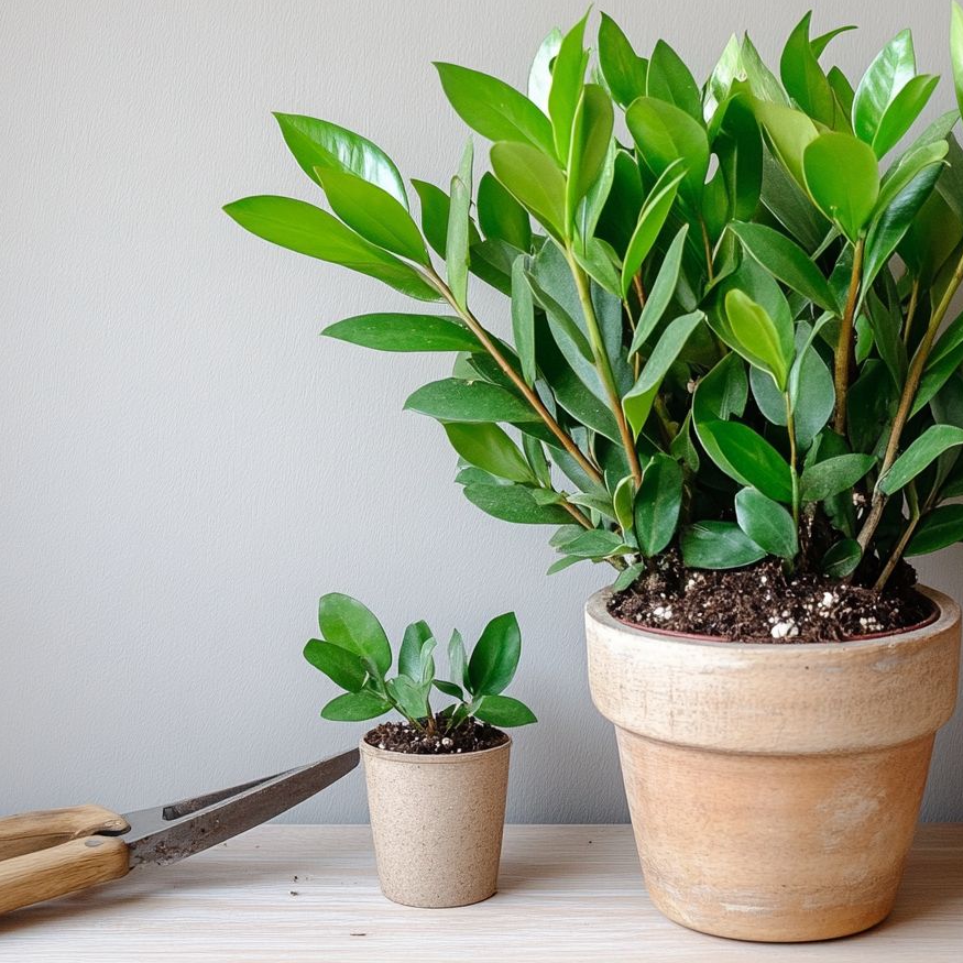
Please work out how wide the small paper pot at (436, 823) is. In inches, please. Roughly is fine. Use a full sentence.
The breadth of the small paper pot at (436, 823) is about 3 inches.
what is distance of the scissors to the camera
In inches, please. Roughly is fine. Use a full sentence.
Seen from the camera, the scissors lies at a depth of 36 inches.
From this vantage point, how far off is the small paper pot at (436, 823)? In inches, please. Roughly is fine. Use a full sentence.
The small paper pot at (436, 823) appears at a camera distance of 37 inches.
